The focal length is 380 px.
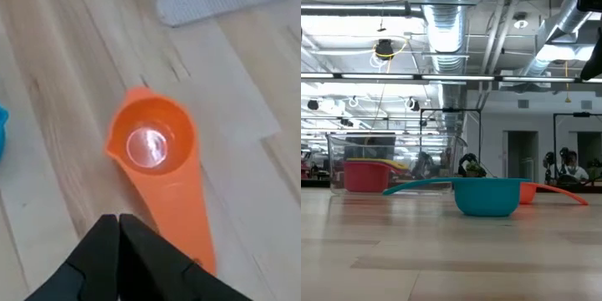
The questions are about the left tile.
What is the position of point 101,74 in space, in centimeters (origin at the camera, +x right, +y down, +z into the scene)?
(-4.2, -6.4, 32.2)

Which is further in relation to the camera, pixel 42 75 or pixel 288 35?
pixel 288 35

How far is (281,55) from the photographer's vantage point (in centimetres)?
34.5

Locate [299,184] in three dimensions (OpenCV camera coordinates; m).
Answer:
(0.106, 0.025, 0.301)

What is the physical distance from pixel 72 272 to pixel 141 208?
8.37 inches

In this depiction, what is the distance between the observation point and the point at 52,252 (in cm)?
26.0

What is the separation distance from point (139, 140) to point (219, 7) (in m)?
0.155

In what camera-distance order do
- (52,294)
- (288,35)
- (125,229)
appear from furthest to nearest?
(288,35)
(125,229)
(52,294)

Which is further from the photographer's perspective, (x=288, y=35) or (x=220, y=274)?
(x=288, y=35)

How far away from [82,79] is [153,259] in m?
0.261

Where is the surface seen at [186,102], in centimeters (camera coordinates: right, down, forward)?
(2.7, -3.8, 31.9)

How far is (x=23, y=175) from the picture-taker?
280mm

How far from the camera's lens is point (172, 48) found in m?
0.338

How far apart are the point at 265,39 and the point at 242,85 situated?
51 millimetres

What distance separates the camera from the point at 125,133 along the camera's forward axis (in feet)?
0.919

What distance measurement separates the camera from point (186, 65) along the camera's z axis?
0.333m

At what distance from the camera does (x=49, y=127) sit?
298 millimetres

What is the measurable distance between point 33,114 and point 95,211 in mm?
95

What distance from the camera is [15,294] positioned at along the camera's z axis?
0.246 metres

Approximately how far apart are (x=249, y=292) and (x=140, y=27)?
230 mm

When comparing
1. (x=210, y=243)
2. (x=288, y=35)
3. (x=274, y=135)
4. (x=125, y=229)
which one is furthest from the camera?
(x=288, y=35)

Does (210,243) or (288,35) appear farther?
(288,35)

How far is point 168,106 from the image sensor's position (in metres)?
0.281
